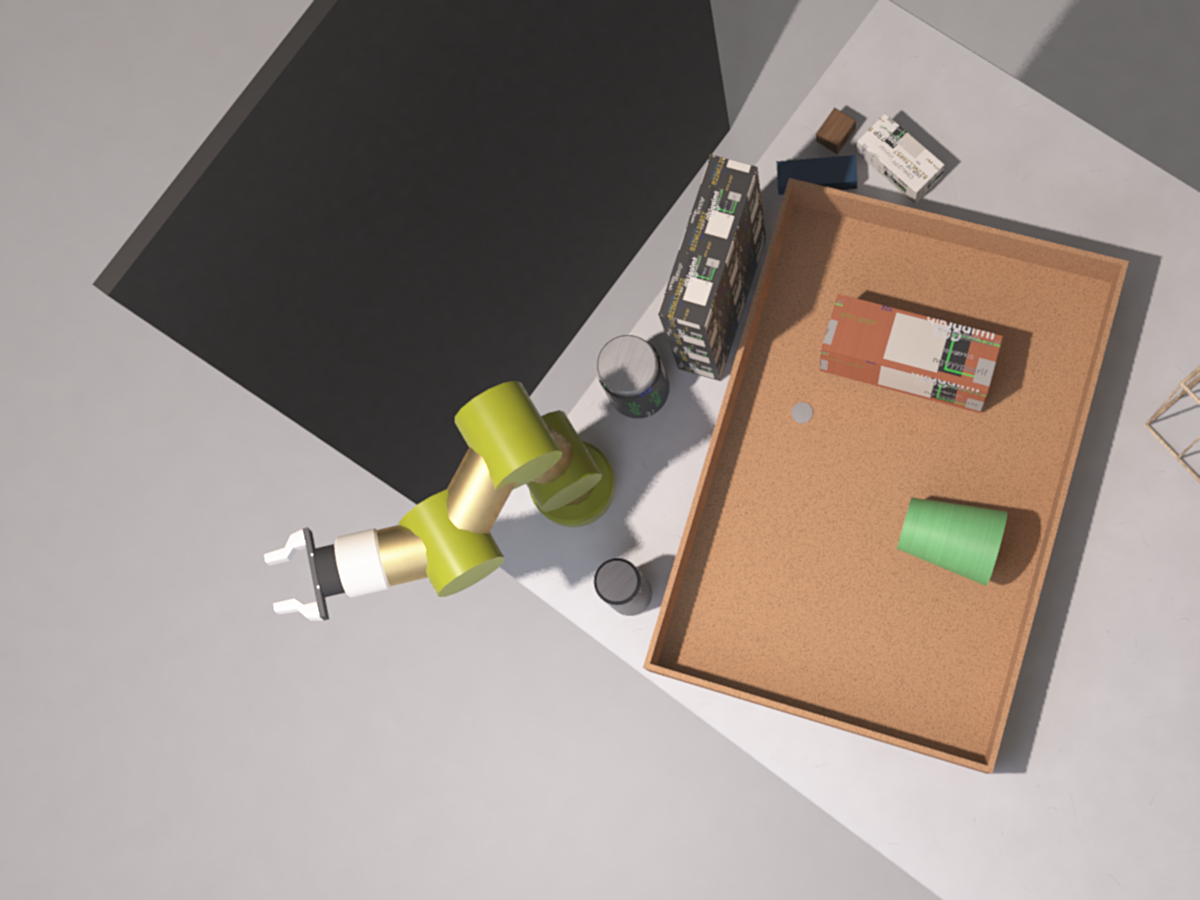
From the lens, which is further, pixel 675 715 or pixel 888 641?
pixel 675 715

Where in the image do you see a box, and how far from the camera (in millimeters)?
(714, 268), 1842 millimeters

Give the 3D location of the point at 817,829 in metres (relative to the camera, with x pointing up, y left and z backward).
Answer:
(-0.627, -0.359, -2.851)

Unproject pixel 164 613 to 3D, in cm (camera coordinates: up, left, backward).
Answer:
(-29.1, 77.4, -306.9)

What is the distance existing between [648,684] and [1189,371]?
3.964 feet

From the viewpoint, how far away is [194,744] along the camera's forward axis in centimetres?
301.7

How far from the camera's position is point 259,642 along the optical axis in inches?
119.54

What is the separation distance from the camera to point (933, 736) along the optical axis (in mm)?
1965

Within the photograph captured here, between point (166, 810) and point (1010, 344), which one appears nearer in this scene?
point (1010, 344)

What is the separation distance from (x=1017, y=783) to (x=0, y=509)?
1.990 meters

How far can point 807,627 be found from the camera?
2.007 m

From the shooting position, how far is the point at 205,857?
2976 mm

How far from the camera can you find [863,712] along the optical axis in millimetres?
1980

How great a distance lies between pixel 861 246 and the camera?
6.840ft

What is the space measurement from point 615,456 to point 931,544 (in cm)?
39.4

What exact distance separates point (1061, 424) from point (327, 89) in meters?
0.918

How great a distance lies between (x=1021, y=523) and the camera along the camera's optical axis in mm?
1997
